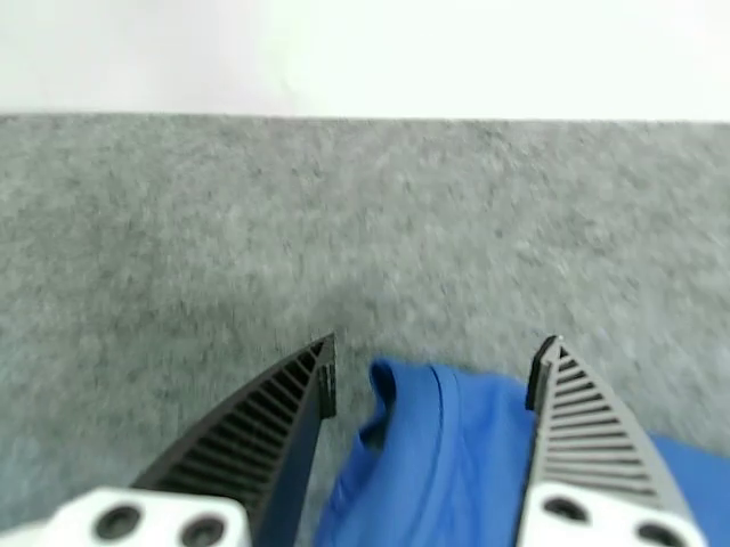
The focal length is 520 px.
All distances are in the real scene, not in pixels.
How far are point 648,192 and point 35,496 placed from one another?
0.844 feet

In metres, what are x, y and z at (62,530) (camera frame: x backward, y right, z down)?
(-0.070, -0.040, 0.035)

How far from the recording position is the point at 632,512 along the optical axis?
0.237 feet

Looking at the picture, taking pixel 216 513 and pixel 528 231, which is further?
pixel 528 231

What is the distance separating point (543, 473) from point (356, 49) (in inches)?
7.72

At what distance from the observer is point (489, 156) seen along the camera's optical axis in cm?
22.0

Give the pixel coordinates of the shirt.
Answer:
[445,457]

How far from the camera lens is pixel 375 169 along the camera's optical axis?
0.726 ft

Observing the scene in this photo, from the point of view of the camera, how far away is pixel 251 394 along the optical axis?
10.4 cm

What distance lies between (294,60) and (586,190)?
0.139m

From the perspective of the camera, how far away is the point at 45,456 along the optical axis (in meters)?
0.189

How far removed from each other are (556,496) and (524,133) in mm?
178

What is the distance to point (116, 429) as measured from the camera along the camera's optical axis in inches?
7.54

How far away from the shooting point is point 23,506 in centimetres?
18.2

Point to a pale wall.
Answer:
(343, 47)

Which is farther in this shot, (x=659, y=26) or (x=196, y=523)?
(x=659, y=26)

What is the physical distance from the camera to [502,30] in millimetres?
223

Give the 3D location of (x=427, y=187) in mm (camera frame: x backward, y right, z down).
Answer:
(-217, 29, -34)

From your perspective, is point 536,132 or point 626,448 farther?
point 536,132
